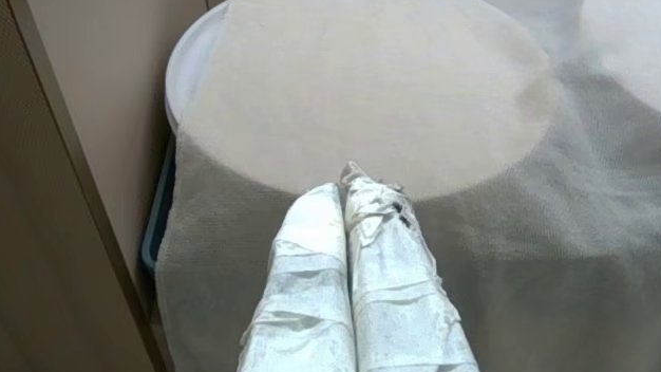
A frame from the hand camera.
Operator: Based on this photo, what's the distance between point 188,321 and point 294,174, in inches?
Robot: Around 4.1 inches
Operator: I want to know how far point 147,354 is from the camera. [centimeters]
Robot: Around 38.6 centimeters
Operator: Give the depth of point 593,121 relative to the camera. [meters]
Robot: Around 0.407 meters
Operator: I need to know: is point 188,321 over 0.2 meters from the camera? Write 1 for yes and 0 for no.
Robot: 1
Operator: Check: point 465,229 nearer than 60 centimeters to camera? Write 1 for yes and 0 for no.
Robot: 1
